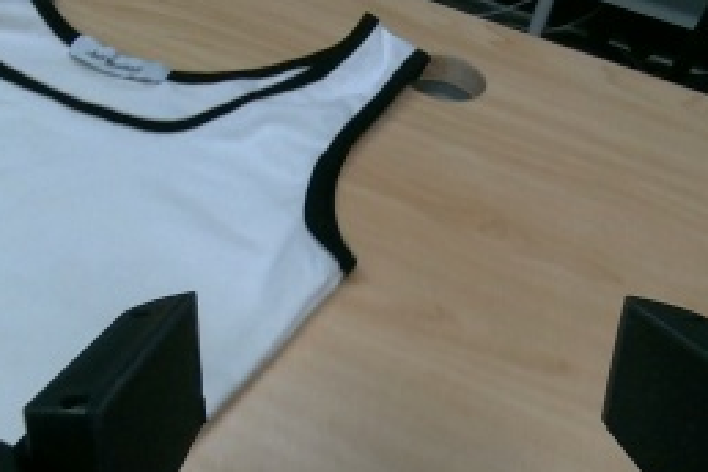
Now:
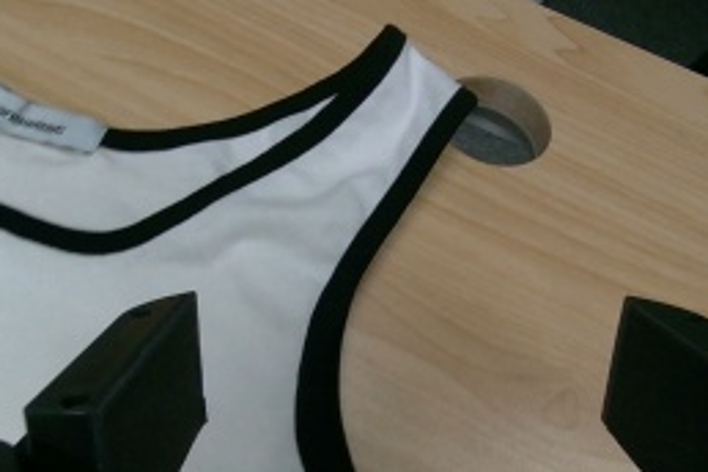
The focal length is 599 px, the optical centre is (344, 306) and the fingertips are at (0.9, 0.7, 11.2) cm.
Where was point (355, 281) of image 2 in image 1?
[345, 150]
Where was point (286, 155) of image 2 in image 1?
[296, 84]
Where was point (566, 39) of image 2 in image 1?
[497, 36]
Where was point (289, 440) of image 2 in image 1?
[299, 219]
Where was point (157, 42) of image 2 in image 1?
[204, 29]
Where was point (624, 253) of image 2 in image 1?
[542, 150]
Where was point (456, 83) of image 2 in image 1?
[416, 48]
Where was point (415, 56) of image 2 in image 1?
[385, 33]
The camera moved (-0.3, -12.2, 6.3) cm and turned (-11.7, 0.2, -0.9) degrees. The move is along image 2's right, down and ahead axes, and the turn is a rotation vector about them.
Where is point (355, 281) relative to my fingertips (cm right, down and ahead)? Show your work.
Same point in image 1: (345, 150)
Lens distortion: small
Without the rotation = (345, 150) rotated by (11.7, -0.2, 0.9) degrees = (347, 10)
Disparity in y = 10 - 281 = -271 px
Pixels from centre = 10 - 306 = -296 px
Depth = (focal length × move down - pixels from centre × move ahead) / disparity = (599 × (-12.2) - (-296) × 6.3) / (-271) = (-7307.8 - (-1864.8)) / (-271) = -5443 / (-271) = 20.1 cm
Right of the camera = (x - centre x) × depth / focal length = (355 - 344) × 20.1 / 599 = 0.4 cm
Down from the camera = (y - centre y) × depth / focal length = (281 - 306) × 20.1 / 599 = -0.8 cm
Offset = (right, down, depth) - fingertips = (0.4, -0.8, 20.1) - (0.9, 0.7, 11.2) = (-0.5, -1.5, 8.9) cm
Would the fingertips close on that exact spot? no
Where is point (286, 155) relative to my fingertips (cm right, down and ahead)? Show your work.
Same point in image 1: (296, 84)
Lens distortion: small
Without the rotation = (296, 84) rotated by (11.7, -0.2, 0.9) degrees = (294, -70)
Disparity in y = -70 - 155 = -225 px
Pixels from centre = -70 - 306 = -376 px
Depth = (focal length × move down - pixels from centre × move ahead) / disparity = (599 × (-12.2) - (-376) × 6.3) / (-225) = (-7307.8 - (-2368.8)) / (-225) = -4939 / (-225) = 22.0 cm
Right of the camera = (x - centre x) × depth / focal length = (286 - 344) × 22.0 / 599 = -2.1 cm
Down from the camera = (y - centre y) × depth / focal length = (155 - 306) × 22.0 / 599 = -5.5 cm
Offset = (right, down, depth) - fingertips = (-2.1, -5.5, 22.0) - (0.9, 0.7, 11.2) = (-3.0, -6.2, 10.8) cm
Would the fingertips close on that exact spot? no
